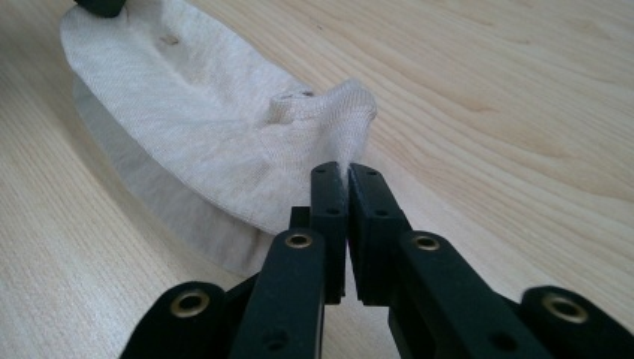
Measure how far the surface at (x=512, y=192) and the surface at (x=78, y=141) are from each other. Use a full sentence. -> The vector from the surface at (x=512, y=192) to the surface at (x=78, y=141) has a length of 23.5 centimetres.
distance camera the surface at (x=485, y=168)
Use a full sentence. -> The depth at the surface at (x=485, y=168) is 18.2 centimetres.
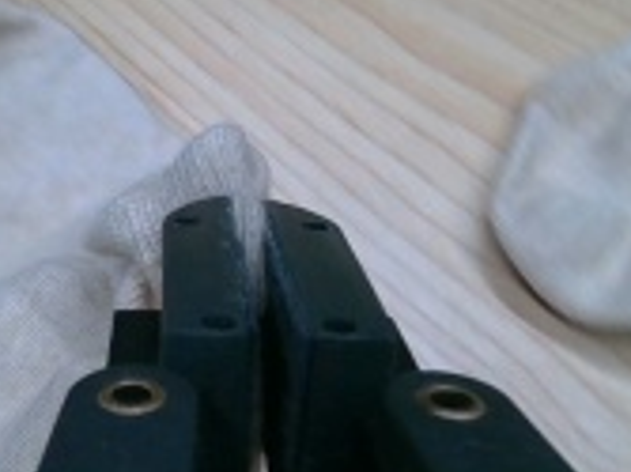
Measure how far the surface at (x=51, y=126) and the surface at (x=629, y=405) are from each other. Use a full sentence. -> The vector from the surface at (x=51, y=126) to the surface at (x=629, y=405) has a length of 13.1 centimetres.
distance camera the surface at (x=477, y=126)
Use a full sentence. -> The depth at the surface at (x=477, y=126) is 19.6 centimetres.
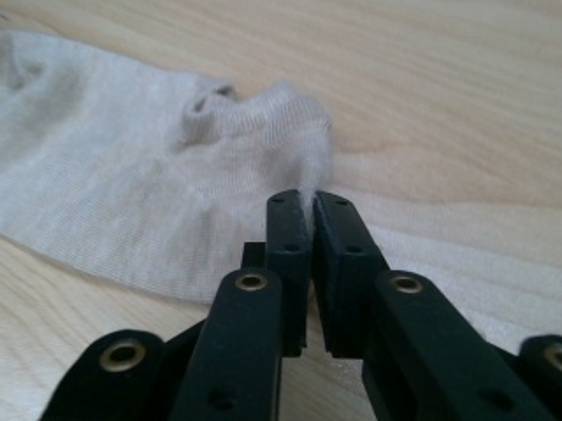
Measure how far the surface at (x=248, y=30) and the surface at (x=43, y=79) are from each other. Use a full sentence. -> The vector from the surface at (x=248, y=30) to the surface at (x=43, y=79) has a length of 8.6 centimetres.
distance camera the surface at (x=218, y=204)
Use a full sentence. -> The depth at the surface at (x=218, y=204) is 10.7 centimetres.
